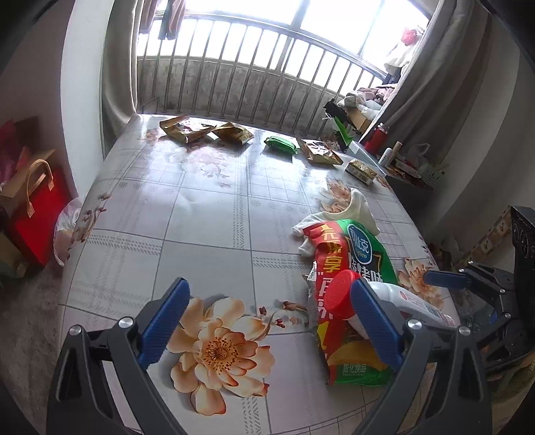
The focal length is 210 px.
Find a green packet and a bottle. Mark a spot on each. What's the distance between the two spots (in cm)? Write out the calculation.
Green packet: at (276, 142), depth ≈ 42.1 cm
Bottle: at (337, 299), depth ≈ 14.5 cm
Difference in the image plane ≈ 23.8 cm
Depth difference = 42.1 - 14.5 = 27.6 cm
Straight-line distance = √(difference in the image plane² + depth difference²) = √(23.8² + 27.6²) = 36.4 cm
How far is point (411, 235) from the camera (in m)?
0.361
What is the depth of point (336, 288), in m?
0.153
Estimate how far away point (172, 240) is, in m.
0.209
